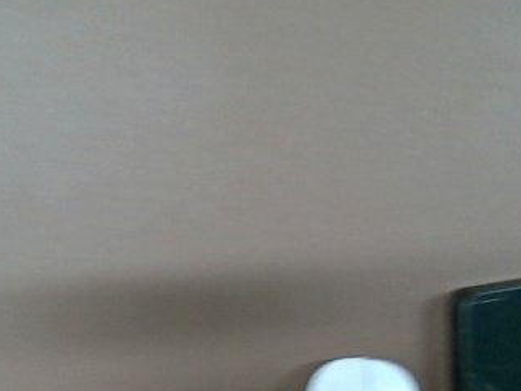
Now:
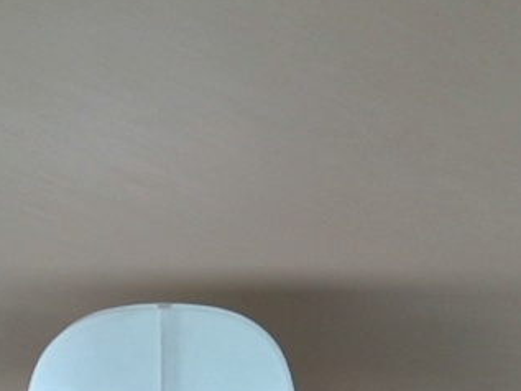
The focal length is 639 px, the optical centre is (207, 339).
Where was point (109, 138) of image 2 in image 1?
out of view
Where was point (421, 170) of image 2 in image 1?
[159, 32]
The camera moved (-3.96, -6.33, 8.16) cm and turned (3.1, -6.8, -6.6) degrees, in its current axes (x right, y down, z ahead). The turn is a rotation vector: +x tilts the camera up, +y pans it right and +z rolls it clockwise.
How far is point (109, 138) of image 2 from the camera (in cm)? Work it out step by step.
Same point in image 1: out of view, so can't triangulate
Estimated depth ≈ 19.2 cm
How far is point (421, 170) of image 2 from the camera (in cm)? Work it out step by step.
Same point in image 1: (159, 32)
Lens distortion: small
Without the rotation = (159, 32) rotated by (-3.1, 6.8, 6.6) degrees = (268, 74)
Parallax in x = 268 − 421 = -153 px
Pixels from centre = 268 − 207 = 61 px
Depth = (focal length × move right − pixels from centre × move ahead) / parallax = (639 × (-3.96) − 61 × 8.16) / (-153) = (-2530.44 − 497.76) / (-153) = -3028.2 / (-153) = 19.8 cm
